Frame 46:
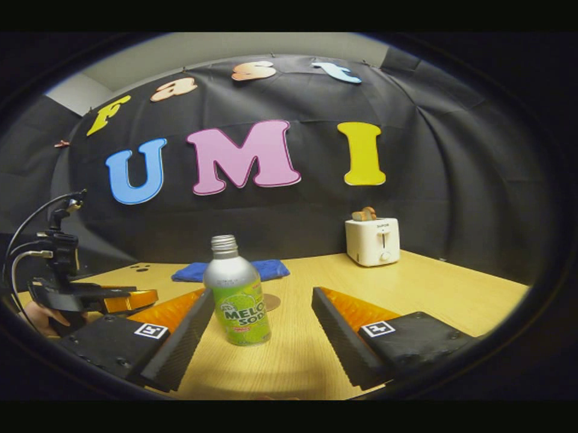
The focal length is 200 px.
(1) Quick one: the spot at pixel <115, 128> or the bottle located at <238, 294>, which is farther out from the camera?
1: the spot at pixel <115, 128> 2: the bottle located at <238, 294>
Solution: 1: the spot at pixel <115, 128>
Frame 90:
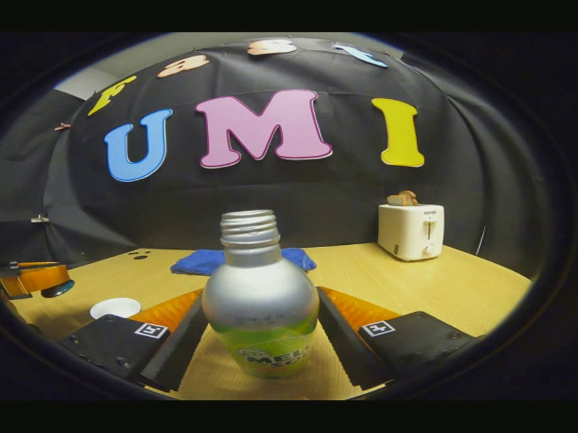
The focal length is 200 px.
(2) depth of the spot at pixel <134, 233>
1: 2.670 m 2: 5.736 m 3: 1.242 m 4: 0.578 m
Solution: 4: 0.578 m
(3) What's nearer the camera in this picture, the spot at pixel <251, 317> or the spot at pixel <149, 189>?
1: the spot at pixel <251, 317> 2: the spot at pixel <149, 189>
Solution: 1: the spot at pixel <251, 317>
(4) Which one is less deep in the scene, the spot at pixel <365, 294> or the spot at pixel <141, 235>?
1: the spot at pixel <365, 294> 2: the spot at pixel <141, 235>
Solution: 1: the spot at pixel <365, 294>
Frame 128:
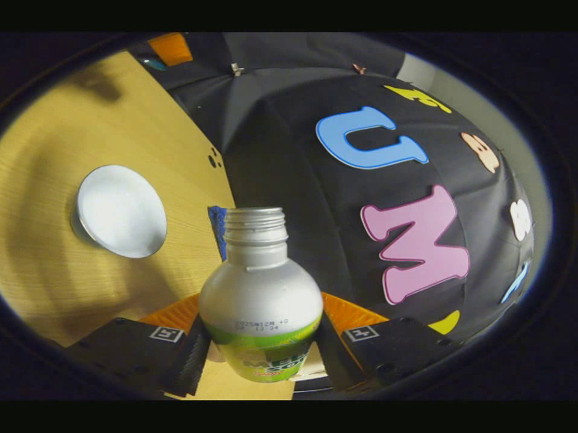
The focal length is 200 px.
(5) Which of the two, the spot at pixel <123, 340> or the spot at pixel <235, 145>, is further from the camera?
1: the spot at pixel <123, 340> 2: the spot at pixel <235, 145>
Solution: 2: the spot at pixel <235, 145>
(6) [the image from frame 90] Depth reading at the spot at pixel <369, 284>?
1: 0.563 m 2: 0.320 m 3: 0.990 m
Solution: 2: 0.320 m
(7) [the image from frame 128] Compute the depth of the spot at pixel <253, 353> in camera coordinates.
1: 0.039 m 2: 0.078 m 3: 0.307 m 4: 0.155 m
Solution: 2: 0.078 m
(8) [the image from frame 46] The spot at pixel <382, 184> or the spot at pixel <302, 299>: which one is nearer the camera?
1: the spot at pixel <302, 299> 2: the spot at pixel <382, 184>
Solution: 1: the spot at pixel <302, 299>
